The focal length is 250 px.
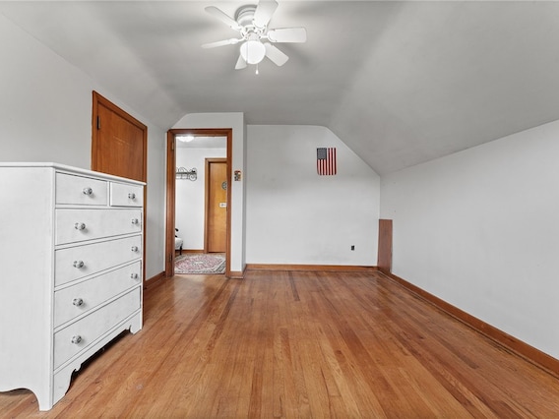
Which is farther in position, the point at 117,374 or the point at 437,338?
the point at 437,338

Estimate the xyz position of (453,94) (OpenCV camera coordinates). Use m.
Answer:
(1.32, -0.88, 1.96)

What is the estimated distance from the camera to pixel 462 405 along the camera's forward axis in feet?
4.09

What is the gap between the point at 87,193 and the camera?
131 centimetres

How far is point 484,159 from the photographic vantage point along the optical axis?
2130 mm

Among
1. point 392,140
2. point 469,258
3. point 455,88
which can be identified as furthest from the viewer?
point 392,140

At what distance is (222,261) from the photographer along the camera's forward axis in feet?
15.3

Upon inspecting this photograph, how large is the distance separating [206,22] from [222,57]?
1.37 ft

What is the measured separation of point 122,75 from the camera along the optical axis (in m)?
2.20

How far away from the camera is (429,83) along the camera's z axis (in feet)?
6.58

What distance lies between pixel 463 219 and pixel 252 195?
274 cm

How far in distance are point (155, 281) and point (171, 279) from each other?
0.24 metres

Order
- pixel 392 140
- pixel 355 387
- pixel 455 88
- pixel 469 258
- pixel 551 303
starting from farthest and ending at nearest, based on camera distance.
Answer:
1. pixel 392 140
2. pixel 469 258
3. pixel 455 88
4. pixel 551 303
5. pixel 355 387

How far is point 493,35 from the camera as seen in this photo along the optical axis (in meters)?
1.46

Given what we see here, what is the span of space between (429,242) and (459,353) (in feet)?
4.39

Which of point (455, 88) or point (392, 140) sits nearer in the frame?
point (455, 88)

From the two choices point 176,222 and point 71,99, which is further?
point 176,222

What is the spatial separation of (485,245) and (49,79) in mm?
3518

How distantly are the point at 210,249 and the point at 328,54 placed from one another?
4.42m

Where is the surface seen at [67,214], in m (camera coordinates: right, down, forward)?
(-1.06, 0.03, 1.19)

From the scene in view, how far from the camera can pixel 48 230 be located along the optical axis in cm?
110

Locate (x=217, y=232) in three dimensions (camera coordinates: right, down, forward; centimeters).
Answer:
(-139, 52, 547)

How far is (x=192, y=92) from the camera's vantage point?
2.85 meters
